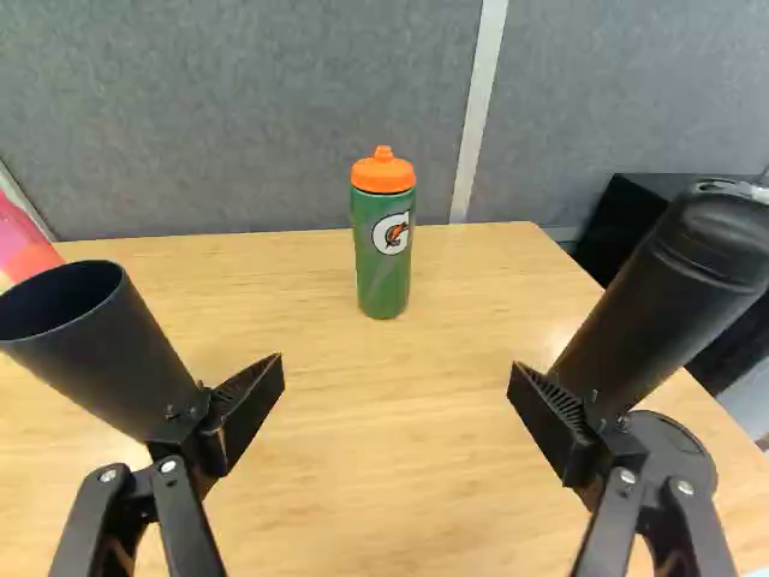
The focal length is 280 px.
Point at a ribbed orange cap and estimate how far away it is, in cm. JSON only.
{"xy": [382, 173], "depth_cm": 29.2}
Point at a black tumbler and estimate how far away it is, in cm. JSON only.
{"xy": [698, 271], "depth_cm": 16.6}
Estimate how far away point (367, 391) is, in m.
0.335
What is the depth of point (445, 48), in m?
0.465
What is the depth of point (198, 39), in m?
0.412
